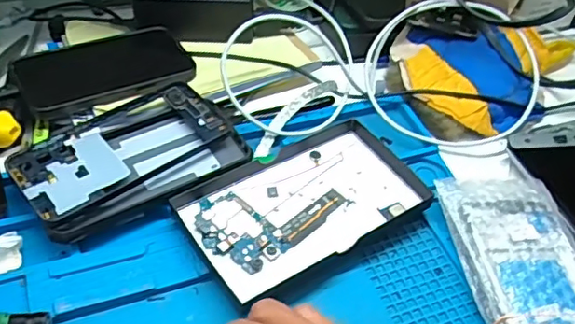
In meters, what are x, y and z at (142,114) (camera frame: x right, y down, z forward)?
(-0.122, -0.040, 0.491)

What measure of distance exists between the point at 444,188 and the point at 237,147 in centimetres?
17.0

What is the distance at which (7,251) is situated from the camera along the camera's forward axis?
1.326 feet

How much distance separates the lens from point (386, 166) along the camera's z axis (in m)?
0.49

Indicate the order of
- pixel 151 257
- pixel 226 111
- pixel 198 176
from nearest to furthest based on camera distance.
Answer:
pixel 151 257 → pixel 198 176 → pixel 226 111

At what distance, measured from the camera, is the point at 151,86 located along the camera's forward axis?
0.51 m

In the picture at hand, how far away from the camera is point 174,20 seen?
0.57 m

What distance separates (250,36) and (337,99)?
117 millimetres

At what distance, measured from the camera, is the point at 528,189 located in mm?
476

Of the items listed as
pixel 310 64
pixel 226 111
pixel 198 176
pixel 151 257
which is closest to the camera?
pixel 151 257

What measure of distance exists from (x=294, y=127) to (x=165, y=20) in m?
0.17

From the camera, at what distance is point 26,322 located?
36.3 centimetres

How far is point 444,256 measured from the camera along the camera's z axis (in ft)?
1.46

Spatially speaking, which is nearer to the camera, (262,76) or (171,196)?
(171,196)

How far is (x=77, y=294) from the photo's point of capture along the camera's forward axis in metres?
0.39

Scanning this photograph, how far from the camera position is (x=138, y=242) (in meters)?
0.42

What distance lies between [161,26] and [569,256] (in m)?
0.41

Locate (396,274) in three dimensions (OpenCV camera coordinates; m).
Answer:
(0.081, 0.083, 0.434)

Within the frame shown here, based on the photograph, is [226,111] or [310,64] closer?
[226,111]

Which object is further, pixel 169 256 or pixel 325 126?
pixel 325 126

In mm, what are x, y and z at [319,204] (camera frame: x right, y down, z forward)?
(25, 33, 458)

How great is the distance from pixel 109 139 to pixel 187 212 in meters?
0.10

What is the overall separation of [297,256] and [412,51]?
0.28 meters
